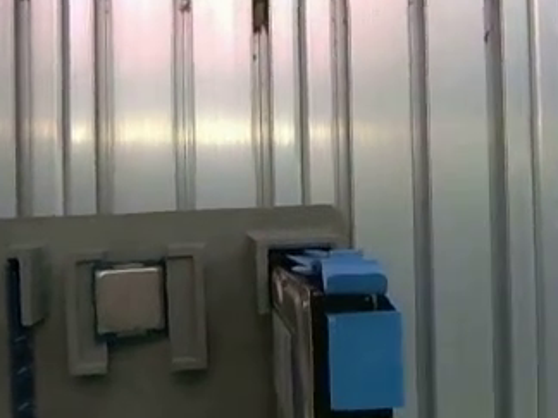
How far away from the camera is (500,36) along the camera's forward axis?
0.36m

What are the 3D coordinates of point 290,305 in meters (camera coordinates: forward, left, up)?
(0.234, -0.004, -0.033)

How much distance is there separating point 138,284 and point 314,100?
0.416 feet

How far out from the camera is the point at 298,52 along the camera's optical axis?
0.35 meters

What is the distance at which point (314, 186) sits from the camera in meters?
0.35

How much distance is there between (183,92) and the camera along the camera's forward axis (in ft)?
1.14

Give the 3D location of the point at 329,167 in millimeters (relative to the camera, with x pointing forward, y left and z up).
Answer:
(348, -25, 21)

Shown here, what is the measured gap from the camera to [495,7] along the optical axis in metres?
0.36

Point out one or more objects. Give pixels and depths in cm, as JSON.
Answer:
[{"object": "chip", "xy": [130, 300], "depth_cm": 32.0}]

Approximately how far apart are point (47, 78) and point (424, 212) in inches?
7.99

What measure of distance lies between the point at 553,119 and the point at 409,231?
0.315 ft

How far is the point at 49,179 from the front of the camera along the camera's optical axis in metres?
0.34

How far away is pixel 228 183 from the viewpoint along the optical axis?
13.49 inches

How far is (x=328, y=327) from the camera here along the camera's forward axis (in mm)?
185

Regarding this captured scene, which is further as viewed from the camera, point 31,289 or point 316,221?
point 316,221

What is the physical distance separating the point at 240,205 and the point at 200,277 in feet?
0.14

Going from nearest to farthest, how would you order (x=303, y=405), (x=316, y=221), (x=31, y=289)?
(x=303, y=405) < (x=31, y=289) < (x=316, y=221)

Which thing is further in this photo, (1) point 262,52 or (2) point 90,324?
(1) point 262,52
